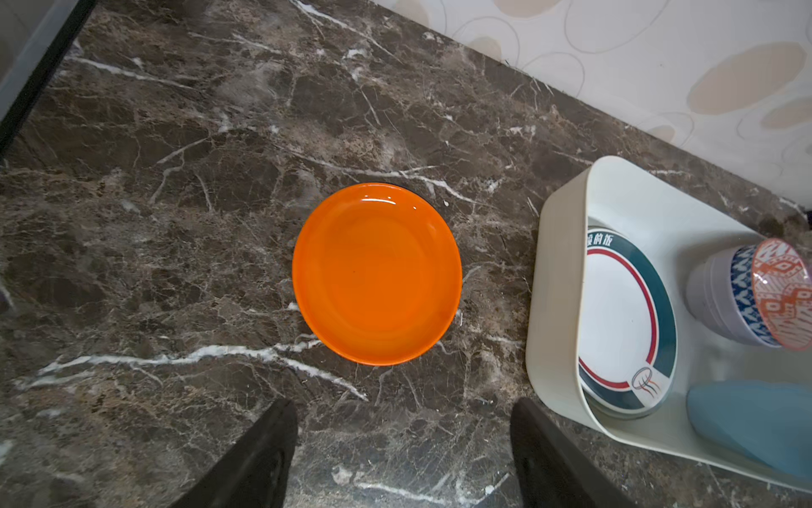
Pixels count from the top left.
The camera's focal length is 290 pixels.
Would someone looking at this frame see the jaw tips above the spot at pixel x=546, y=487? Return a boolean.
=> true
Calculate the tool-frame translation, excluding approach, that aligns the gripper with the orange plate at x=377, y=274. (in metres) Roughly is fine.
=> left: 0.02 m, down: 0.05 m
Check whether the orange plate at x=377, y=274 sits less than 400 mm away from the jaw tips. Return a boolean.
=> true
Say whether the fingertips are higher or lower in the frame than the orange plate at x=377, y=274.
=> lower
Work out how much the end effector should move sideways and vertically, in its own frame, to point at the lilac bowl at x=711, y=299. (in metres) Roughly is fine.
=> right: 0.38 m, down: 0.11 m
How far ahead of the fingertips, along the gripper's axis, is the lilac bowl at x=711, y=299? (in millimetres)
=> 218 mm
